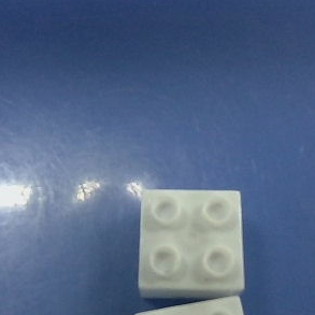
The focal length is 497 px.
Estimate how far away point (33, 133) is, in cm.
18.9
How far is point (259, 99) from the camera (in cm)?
19.3
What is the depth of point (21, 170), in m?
0.184
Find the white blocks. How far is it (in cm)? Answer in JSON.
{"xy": [192, 262], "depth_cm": 15.0}
